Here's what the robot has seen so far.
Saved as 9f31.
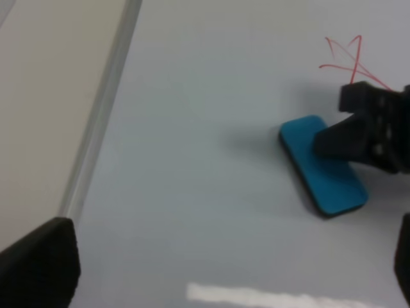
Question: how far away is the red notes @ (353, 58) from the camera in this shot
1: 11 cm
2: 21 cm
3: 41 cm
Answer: 3

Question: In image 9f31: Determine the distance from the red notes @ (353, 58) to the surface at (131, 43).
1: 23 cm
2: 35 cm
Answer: 1

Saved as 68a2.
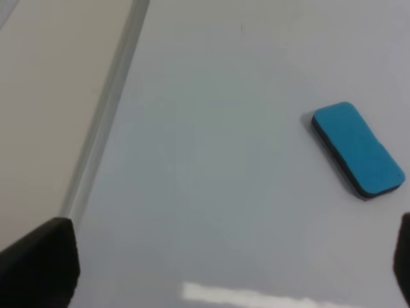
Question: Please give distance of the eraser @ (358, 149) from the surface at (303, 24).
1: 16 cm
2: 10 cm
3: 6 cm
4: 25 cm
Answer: 1

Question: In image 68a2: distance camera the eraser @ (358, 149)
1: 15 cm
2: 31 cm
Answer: 2

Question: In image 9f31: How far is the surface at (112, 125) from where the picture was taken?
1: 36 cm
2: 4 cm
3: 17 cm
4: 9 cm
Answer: 1

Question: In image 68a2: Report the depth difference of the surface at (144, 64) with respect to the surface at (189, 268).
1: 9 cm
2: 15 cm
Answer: 1

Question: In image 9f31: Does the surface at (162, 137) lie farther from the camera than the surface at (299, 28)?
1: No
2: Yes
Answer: 1

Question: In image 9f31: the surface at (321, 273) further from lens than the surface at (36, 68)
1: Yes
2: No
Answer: 2

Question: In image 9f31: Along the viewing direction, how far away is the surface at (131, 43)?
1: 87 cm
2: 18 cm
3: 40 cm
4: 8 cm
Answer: 3

